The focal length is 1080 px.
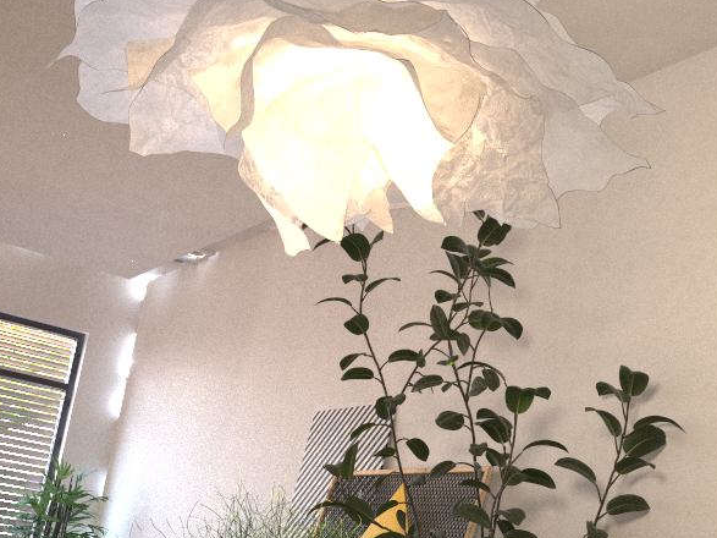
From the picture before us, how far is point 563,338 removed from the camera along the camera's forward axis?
5280 mm

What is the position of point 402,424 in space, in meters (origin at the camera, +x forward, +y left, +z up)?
(6.26, -0.26, -0.91)

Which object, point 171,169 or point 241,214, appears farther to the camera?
point 241,214

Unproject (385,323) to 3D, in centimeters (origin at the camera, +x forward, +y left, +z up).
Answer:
(674, -17, -34)

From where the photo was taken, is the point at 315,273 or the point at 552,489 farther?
the point at 315,273

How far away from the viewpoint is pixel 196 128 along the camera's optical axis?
7.47 feet

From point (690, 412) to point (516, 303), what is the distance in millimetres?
1417

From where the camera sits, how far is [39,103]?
6602 millimetres

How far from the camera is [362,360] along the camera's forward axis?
6851 millimetres

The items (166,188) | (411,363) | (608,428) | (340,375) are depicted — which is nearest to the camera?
(608,428)

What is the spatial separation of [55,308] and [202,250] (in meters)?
1.78

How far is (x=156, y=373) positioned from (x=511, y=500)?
5190mm

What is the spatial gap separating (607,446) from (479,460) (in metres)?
0.92

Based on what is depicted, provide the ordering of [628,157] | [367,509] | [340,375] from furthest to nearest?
[340,375], [367,509], [628,157]

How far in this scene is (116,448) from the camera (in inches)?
398

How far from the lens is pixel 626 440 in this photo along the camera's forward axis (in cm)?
450

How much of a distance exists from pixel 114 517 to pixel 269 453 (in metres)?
2.77

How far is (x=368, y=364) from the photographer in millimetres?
6774

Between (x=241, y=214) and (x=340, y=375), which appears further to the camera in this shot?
(x=241, y=214)

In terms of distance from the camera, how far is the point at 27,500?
989cm

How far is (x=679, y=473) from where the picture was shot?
174 inches

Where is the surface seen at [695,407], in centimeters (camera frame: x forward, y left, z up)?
(444, -142, -58)

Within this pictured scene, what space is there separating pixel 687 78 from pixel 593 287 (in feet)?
3.55
